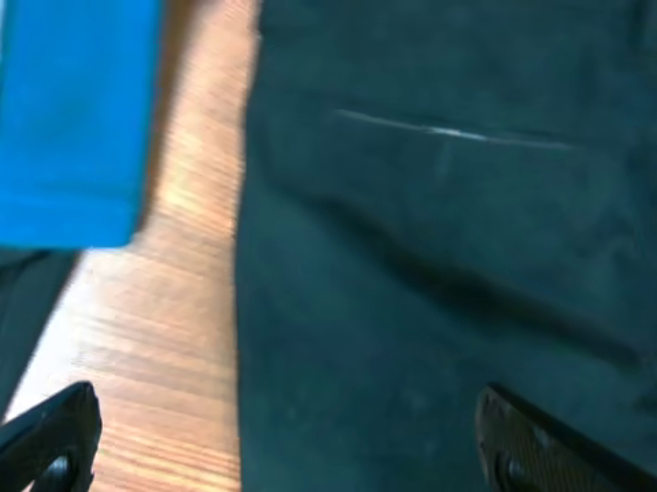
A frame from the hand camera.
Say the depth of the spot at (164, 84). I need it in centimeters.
18.7
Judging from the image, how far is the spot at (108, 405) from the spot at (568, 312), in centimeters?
26.3
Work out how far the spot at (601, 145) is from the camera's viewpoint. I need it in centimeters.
24.3
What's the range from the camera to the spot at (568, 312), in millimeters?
270
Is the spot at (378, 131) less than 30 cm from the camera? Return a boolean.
true
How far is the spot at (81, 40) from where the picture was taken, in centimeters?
15.3
